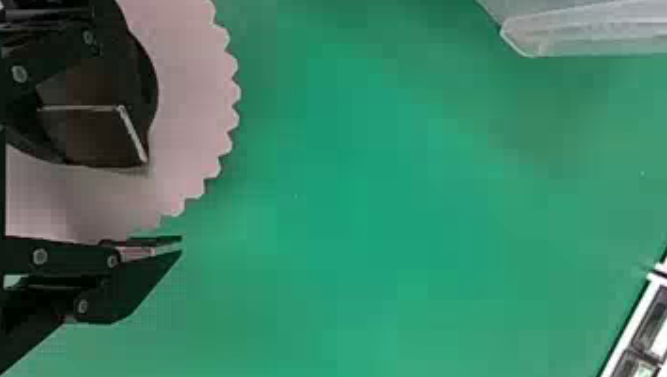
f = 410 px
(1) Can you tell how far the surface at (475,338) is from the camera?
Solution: The surface at (475,338) sits 32.8 centimeters from the camera.
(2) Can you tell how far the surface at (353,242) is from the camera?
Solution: The surface at (353,242) sits 25.7 centimeters from the camera.
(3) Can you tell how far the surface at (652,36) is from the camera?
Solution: The surface at (652,36) sits 18.0 centimeters from the camera.
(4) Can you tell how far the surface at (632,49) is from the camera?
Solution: The surface at (632,49) sits 20.0 centimeters from the camera.
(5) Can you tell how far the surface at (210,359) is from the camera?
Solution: The surface at (210,359) sits 23.5 centimeters from the camera.
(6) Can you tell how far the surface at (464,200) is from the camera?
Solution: The surface at (464,200) sits 28.7 centimeters from the camera.
